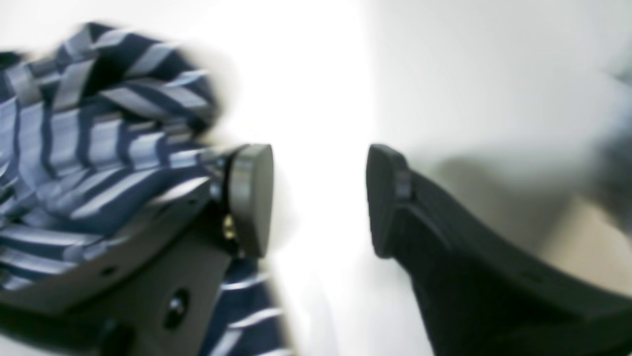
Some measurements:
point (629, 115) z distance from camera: 191 millimeters
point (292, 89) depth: 230 millimeters
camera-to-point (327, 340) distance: 207 millimeters
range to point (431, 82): 215 millimeters
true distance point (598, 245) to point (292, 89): 252 millimeters
